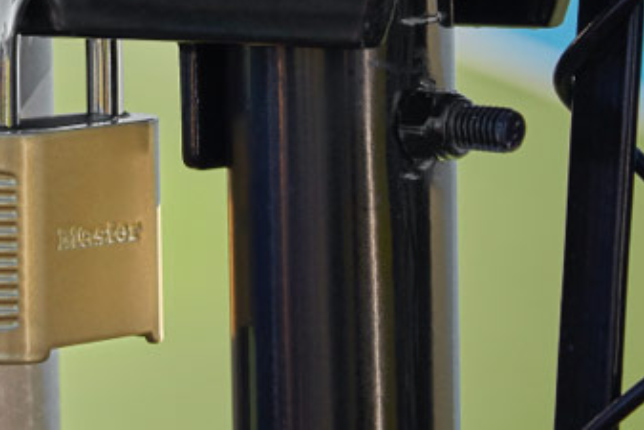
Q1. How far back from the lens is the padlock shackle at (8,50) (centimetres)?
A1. 57.4 cm

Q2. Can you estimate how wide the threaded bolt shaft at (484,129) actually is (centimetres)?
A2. 1.0 cm

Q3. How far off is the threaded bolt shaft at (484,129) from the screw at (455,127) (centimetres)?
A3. 0.7 cm

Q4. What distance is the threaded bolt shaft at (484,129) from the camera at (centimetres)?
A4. 57.6 cm

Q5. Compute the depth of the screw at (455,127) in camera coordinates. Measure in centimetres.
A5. 57.4 cm

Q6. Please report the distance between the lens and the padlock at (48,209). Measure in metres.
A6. 0.592 m

